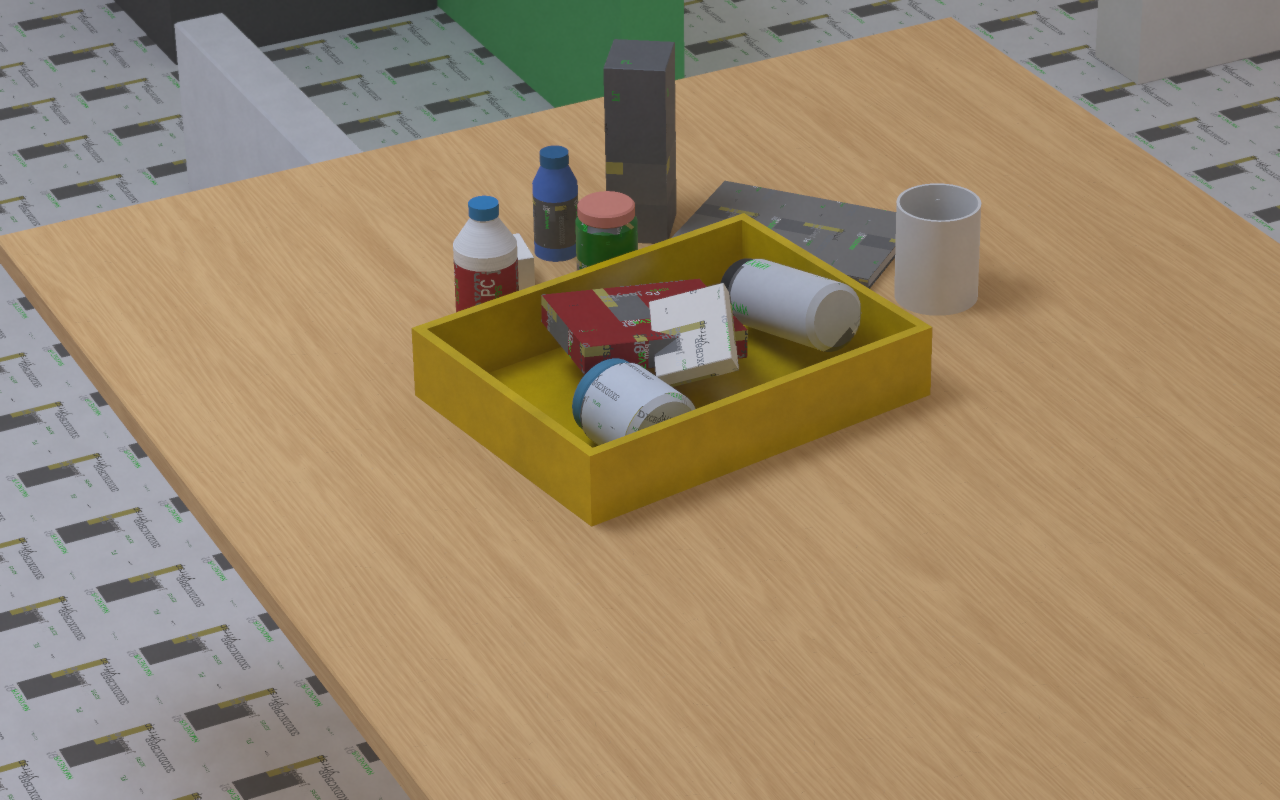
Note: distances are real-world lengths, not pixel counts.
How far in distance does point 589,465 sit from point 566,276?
1.133ft

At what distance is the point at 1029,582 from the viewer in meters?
3.189

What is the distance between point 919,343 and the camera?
3.439 metres

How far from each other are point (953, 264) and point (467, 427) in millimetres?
531

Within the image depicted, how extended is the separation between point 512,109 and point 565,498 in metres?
2.396

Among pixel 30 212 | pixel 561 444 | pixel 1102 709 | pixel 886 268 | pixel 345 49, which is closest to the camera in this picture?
pixel 1102 709

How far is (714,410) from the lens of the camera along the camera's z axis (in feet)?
10.867

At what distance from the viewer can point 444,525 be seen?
328.5 centimetres

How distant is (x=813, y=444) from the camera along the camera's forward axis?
340.1 cm

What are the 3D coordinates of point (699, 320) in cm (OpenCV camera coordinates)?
(5.6, -7.5, 340.9)

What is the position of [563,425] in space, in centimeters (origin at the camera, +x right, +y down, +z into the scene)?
(-7.3, 2.4, 343.2)

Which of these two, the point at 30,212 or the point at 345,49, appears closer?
the point at 30,212

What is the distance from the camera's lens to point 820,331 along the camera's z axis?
3.451 meters

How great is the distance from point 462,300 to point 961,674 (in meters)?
0.740

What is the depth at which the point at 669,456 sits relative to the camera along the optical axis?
330.2 centimetres

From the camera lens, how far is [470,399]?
3399mm

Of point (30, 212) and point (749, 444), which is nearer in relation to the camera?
point (749, 444)

